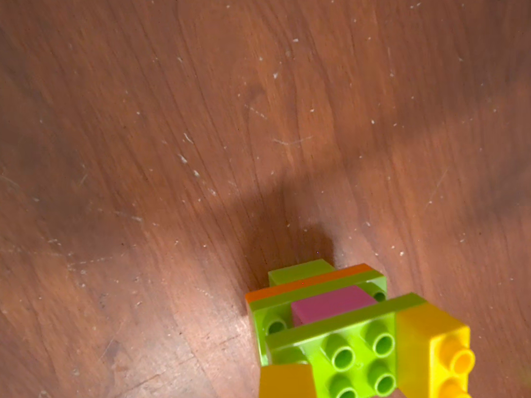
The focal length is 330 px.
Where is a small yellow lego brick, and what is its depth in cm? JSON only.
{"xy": [436, 362], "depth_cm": 11.1}
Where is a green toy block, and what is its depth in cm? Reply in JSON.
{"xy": [270, 311], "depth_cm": 14.4}
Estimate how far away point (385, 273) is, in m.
0.20
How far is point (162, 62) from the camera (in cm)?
14.1
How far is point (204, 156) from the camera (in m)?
0.15
